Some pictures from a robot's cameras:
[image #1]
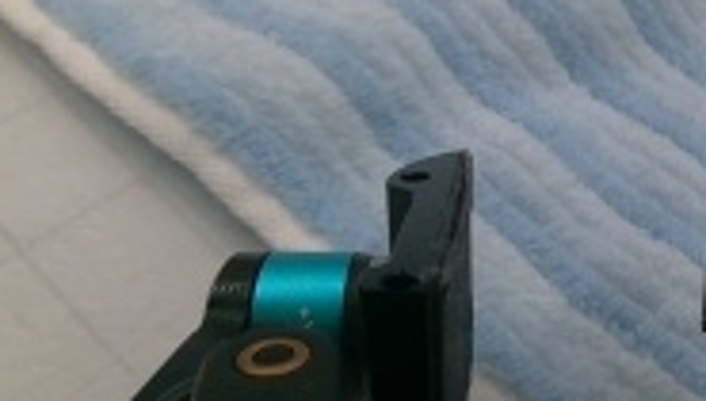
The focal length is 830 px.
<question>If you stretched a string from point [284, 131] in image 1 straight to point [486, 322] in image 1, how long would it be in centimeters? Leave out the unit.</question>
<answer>4.8</answer>
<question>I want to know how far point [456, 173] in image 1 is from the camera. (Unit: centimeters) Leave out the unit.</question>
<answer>9.4</answer>
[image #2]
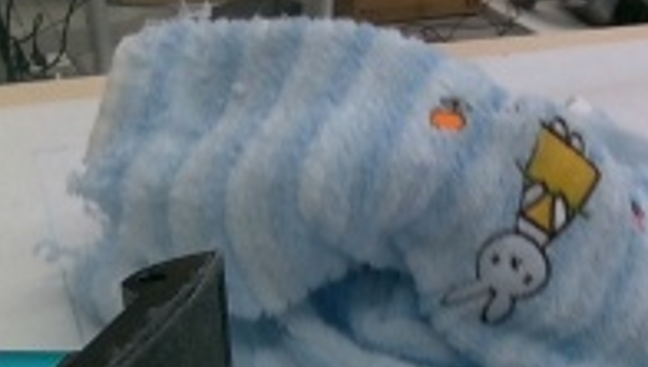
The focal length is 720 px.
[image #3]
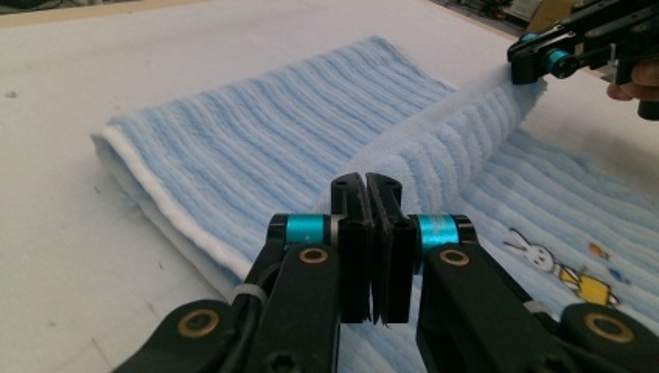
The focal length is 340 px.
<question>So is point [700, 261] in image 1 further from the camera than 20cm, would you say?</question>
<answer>nope</answer>
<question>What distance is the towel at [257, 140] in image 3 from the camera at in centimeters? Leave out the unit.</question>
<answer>21.0</answer>
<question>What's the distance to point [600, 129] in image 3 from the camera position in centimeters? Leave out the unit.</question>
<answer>32.0</answer>
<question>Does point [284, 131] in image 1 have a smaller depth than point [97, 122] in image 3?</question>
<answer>yep</answer>
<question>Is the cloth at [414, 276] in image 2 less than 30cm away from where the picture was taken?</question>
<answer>yep</answer>
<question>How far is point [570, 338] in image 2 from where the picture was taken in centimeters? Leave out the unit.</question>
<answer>17.3</answer>
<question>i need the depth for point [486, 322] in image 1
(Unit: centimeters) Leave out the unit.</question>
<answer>12.4</answer>
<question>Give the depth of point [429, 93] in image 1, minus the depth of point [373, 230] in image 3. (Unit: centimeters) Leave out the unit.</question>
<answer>6.8</answer>
